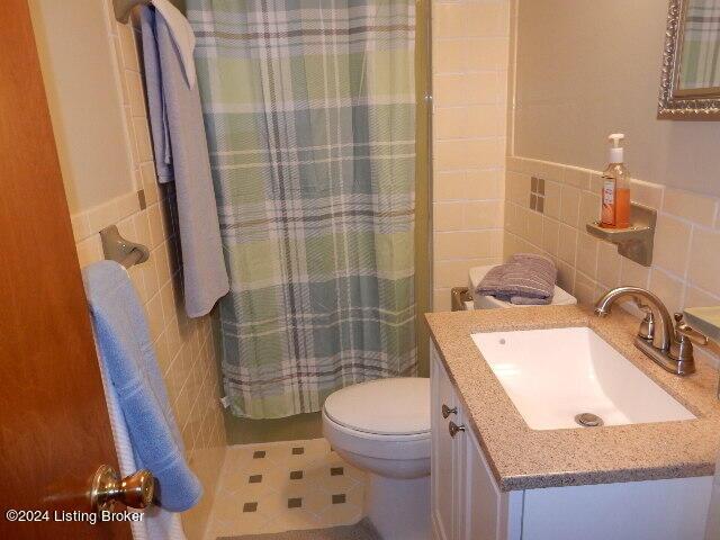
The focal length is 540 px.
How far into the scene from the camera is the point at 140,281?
147cm

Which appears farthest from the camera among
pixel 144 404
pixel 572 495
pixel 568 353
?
pixel 568 353

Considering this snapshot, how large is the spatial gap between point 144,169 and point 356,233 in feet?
2.75

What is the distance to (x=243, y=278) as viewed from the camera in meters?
2.06

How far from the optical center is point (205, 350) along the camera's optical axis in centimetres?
212

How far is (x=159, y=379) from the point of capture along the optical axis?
1.13 metres

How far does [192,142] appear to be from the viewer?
5.59 ft

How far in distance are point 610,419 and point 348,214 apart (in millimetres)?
1245

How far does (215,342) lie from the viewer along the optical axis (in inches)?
89.6

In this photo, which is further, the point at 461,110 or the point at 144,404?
the point at 461,110

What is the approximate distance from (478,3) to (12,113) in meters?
1.77

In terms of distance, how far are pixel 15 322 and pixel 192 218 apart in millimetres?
1187

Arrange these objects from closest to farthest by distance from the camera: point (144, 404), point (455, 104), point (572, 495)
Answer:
1. point (572, 495)
2. point (144, 404)
3. point (455, 104)

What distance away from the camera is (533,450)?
80 cm

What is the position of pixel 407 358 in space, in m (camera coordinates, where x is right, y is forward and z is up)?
(0.20, 2.28, -0.37)

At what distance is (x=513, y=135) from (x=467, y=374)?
3.98ft

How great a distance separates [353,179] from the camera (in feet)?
6.79

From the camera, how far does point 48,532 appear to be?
0.56 m

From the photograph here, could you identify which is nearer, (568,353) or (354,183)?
(568,353)

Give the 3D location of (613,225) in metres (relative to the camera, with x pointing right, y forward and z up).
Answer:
(0.58, 1.22, 0.10)

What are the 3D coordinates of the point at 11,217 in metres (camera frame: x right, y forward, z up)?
(-0.35, 0.54, 0.05)

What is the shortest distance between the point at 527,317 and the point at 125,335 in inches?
35.7

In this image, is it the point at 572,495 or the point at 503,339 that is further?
the point at 503,339
